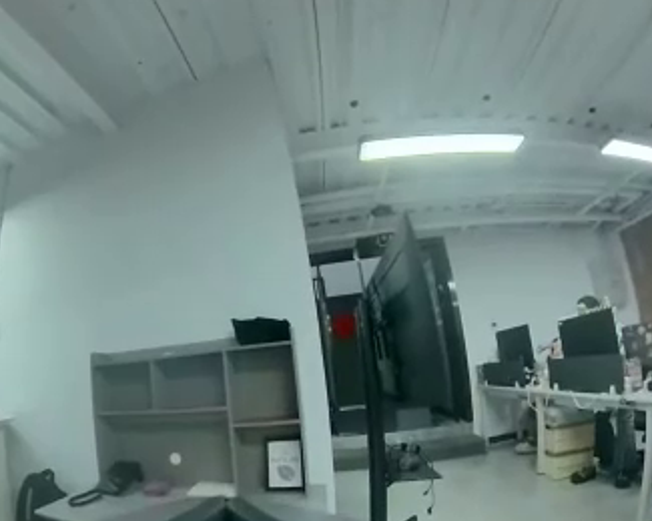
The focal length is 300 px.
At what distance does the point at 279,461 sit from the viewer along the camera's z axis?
3.140ft

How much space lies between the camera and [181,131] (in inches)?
59.69

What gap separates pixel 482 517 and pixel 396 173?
289.0cm

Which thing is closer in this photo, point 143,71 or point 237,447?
point 237,447

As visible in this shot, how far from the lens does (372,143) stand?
197.1 centimetres

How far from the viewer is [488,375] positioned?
3290mm

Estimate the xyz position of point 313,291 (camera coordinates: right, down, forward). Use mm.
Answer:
(-45, 122, 1228)

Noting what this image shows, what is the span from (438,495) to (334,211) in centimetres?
293.4

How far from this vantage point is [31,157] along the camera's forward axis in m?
1.54

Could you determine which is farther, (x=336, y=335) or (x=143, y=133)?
(x=336, y=335)

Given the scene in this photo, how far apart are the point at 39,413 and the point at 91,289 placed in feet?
2.50

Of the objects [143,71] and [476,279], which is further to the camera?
[476,279]

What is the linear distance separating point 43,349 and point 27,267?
558 mm

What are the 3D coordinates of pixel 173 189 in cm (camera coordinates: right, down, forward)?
(-71.8, -38.4, 138.2)

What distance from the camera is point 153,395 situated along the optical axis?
0.93m

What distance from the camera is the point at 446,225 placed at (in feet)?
12.80

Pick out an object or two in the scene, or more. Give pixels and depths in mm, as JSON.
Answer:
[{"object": "desk", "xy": [109, 505], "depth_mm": 626}]

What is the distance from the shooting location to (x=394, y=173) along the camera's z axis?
2.99 m
